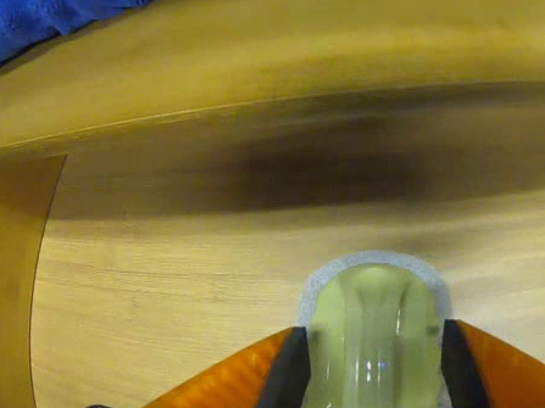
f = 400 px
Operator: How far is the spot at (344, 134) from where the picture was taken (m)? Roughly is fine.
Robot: Approximately 0.25 m
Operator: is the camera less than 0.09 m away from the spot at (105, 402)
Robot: No
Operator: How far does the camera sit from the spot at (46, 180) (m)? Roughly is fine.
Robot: Approximately 0.30 m
